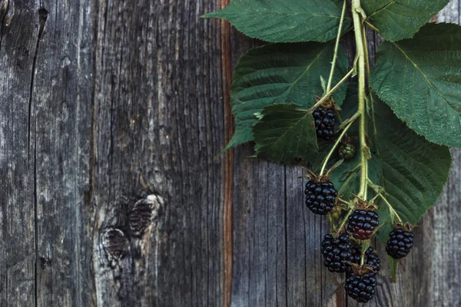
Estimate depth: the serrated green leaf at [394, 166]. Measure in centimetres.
46.1 cm.
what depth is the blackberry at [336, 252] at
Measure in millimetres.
417 mm.
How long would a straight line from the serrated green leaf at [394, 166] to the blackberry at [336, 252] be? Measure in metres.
0.080 m.
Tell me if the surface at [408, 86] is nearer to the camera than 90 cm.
Yes.
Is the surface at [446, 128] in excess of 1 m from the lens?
No.
